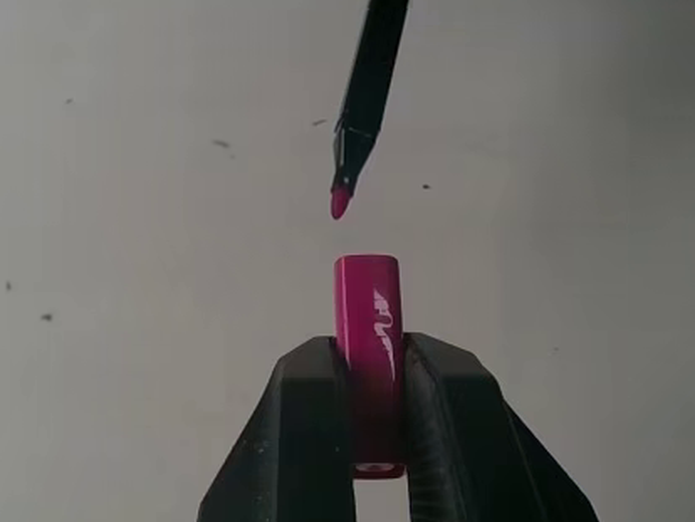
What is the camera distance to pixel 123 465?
6.00 inches

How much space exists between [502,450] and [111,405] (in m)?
0.122

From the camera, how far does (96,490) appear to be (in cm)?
14.9

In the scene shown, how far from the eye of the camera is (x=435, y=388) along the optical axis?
0.077 m

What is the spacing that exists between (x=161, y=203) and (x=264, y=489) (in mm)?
155

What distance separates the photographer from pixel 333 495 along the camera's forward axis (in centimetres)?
6.3

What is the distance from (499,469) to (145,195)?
6.61 inches

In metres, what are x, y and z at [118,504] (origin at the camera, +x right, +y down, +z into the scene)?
(-0.053, 0.056, 0.146)

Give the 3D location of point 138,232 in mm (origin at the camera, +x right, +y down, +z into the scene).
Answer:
(-64, -9, 199)

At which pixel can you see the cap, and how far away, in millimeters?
(370, 343), 95 millimeters

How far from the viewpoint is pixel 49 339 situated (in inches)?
6.93

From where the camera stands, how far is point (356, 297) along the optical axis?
3.86 inches

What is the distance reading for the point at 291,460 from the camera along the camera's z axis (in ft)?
0.216

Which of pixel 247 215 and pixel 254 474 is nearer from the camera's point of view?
pixel 254 474

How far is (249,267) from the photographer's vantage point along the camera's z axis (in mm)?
189
